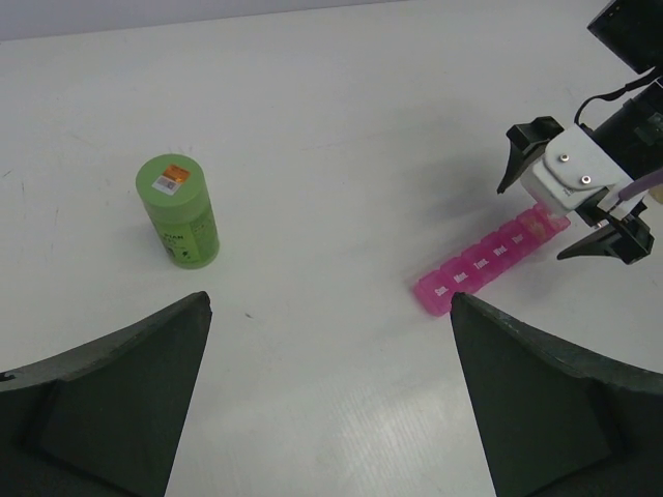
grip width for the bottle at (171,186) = 5 cm.
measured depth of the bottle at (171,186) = 29 cm.
